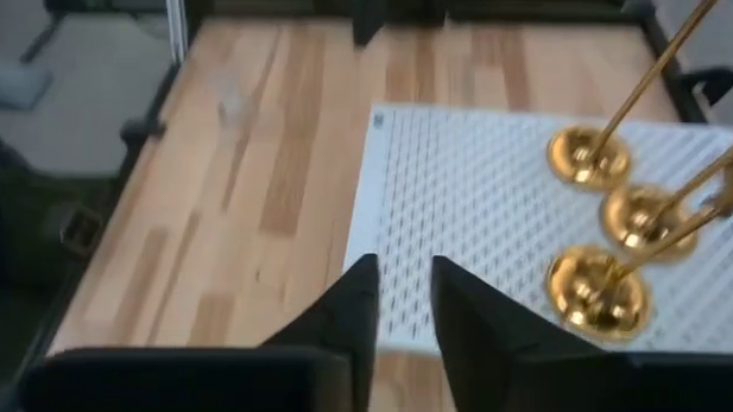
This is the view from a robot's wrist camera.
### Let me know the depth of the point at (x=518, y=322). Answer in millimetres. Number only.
66

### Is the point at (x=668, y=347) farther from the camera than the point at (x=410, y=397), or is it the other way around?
point at (x=410, y=397)

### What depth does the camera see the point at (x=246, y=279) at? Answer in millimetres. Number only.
423

